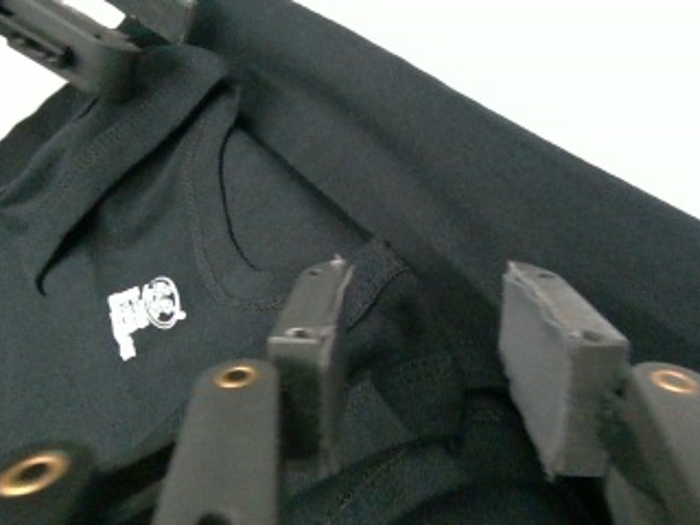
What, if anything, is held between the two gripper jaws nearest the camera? The nearest jaws are open, with dark fabric lying beneath and between them.
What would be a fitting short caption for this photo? Robot grippers over a dark garment
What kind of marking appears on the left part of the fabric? A small white printed label
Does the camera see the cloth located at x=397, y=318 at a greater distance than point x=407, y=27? no
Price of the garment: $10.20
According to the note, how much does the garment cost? The garment costs $10.20.
